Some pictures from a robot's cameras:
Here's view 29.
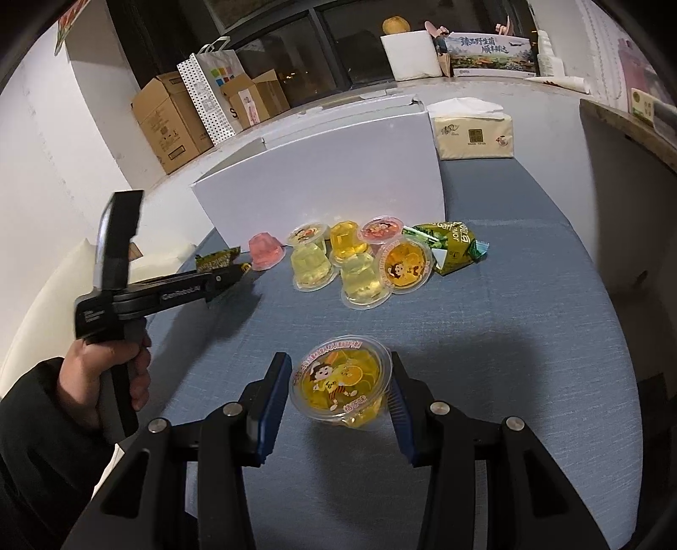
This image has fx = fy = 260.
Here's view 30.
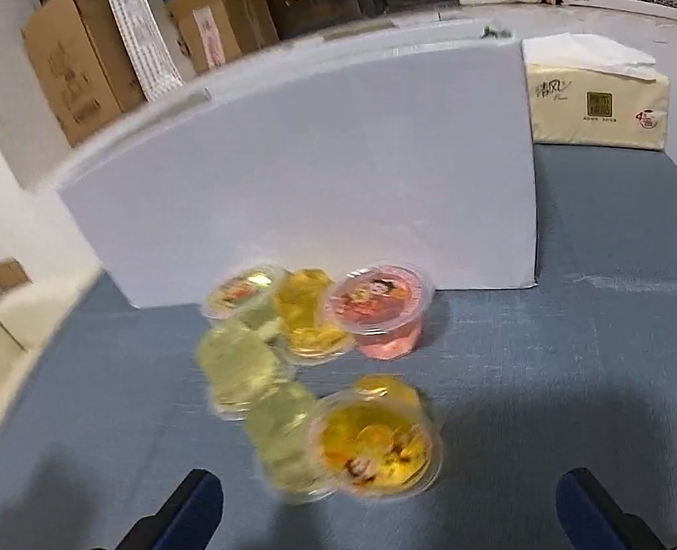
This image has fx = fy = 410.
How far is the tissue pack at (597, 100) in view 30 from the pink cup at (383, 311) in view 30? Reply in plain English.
The pink cup at (383, 311) in view 30 lies at a distance from the tissue pack at (597, 100) in view 30 of about 28.1 cm.

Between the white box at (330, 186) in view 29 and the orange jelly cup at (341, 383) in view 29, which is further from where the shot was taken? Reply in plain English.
In terms of distance to the camera, between the orange jelly cup at (341, 383) in view 29 and the white box at (330, 186) in view 29 the larger belongs to the white box.

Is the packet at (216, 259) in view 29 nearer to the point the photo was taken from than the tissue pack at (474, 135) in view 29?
yes

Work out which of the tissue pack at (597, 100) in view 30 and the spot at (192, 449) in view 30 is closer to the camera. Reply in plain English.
Depth-wise, of the tissue pack at (597, 100) in view 30 and the spot at (192, 449) in view 30, the nearer is the spot at (192, 449) in view 30.

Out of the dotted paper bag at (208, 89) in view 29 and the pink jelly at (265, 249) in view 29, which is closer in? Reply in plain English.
Of the pink jelly at (265, 249) in view 29 and the dotted paper bag at (208, 89) in view 29, the one nearer the lens is the pink jelly.

